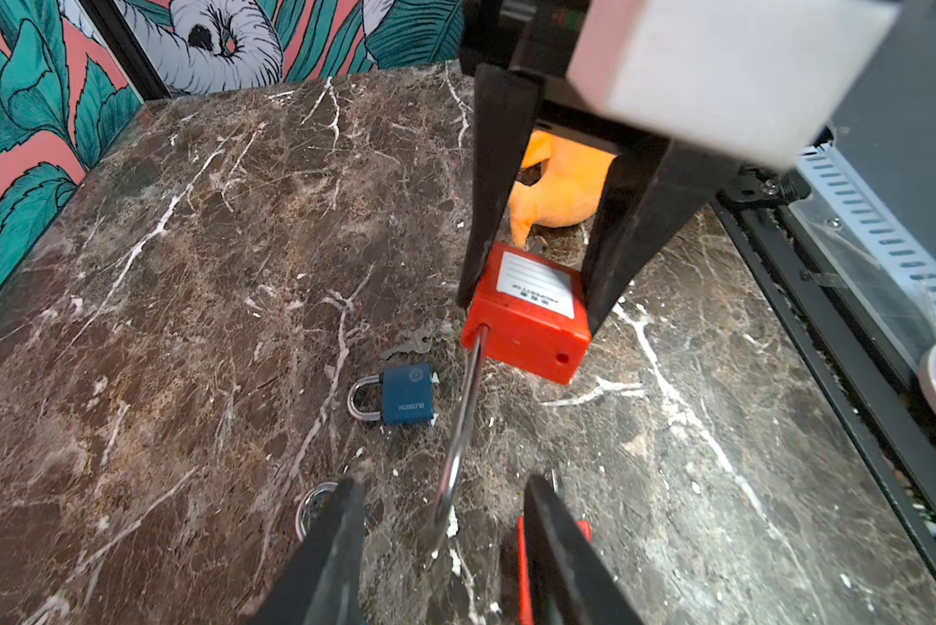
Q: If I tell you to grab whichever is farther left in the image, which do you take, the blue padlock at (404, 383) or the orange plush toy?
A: the blue padlock
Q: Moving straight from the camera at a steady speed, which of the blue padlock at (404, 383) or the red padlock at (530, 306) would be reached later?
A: the blue padlock
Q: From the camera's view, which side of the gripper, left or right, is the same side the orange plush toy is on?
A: right
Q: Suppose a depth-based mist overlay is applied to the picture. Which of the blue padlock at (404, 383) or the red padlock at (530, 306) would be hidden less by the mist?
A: the red padlock
